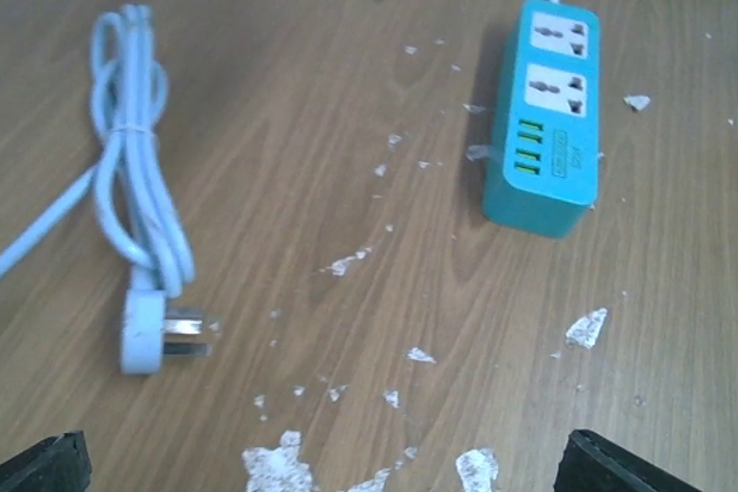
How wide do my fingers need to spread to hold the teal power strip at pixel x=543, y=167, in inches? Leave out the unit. 2.1
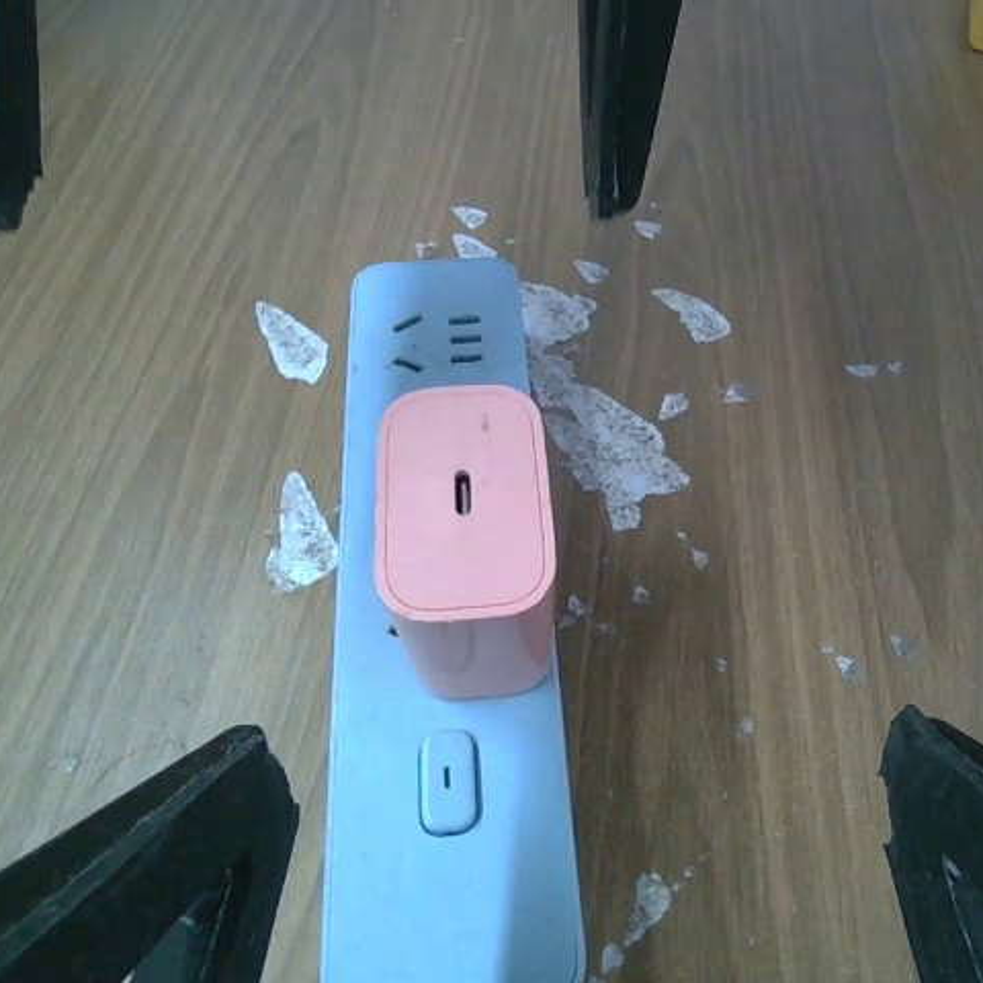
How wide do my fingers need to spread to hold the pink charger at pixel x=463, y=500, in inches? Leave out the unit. 1.1
